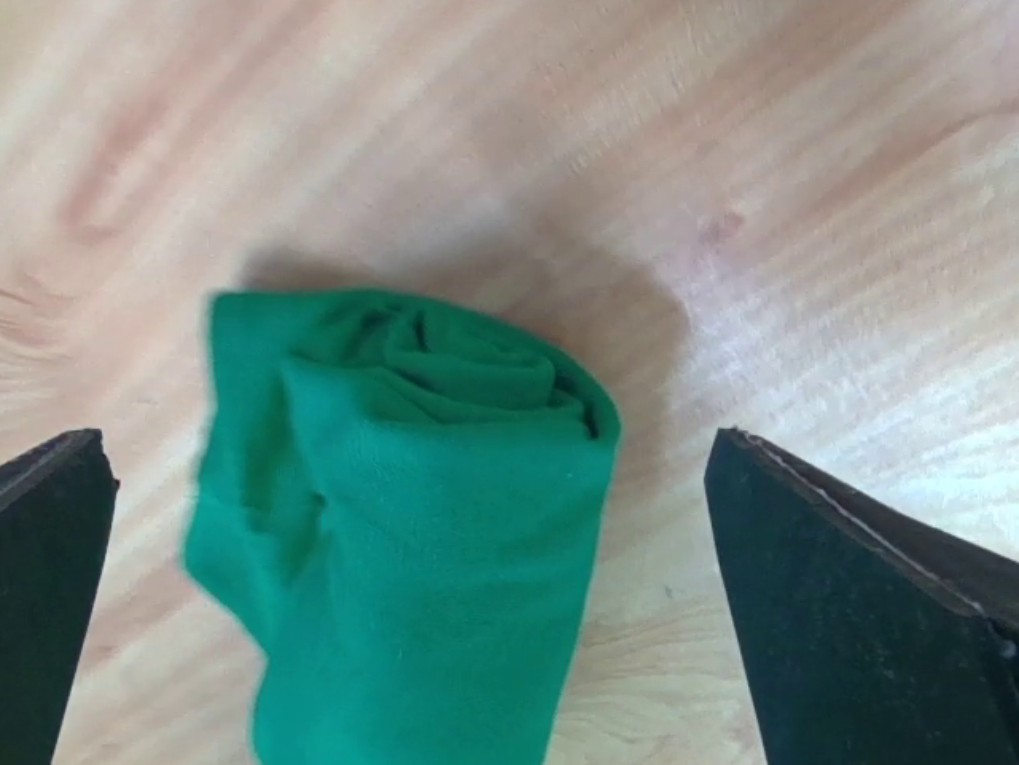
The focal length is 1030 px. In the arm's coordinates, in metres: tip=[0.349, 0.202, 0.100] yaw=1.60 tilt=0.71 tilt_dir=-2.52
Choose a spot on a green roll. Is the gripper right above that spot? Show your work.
Green roll: at (405, 474)
Going straight down, the gripper lands at: (587, 311)
Gap right in the image ≈ -0.014 m
Gap up in the image ≈ -0.017 m
Image right, in the arm's axes = (cos(yaw), sin(yaw)) = (cos(1.60), sin(1.60)) = (-0.029, 1.000)
Image up, in the arm's axes = (-sin(yaw), cos(yaw)) = (-1.000, -0.029)
Move = gap right * image right + gap up * image up = -0.014 * (-0.029, 1.000) + (-0.017) * (-1.000, -0.029) = (0.017, -0.014) m
New position = tip + move = (0.349, 0.202) + (0.017, -0.014) = (0.366, 0.188) m
Distance to move = sqrt(0.017^2 + (-0.014)^2) = 0.022 m
Lined up (within 0.02 m)? 0.022 >= 0.02, so no
